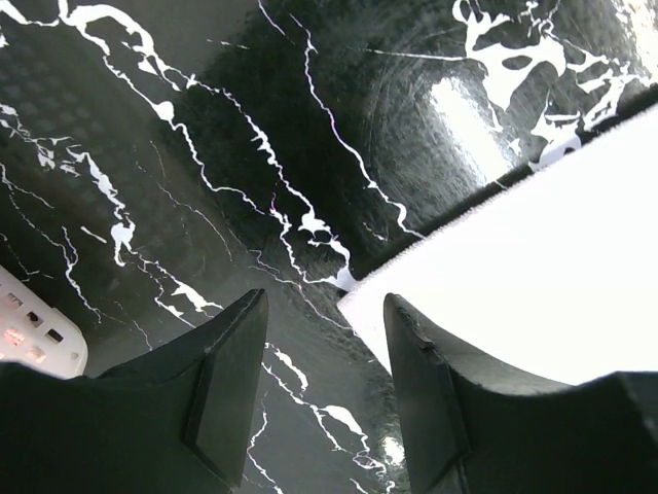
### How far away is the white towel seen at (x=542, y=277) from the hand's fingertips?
9.6cm.

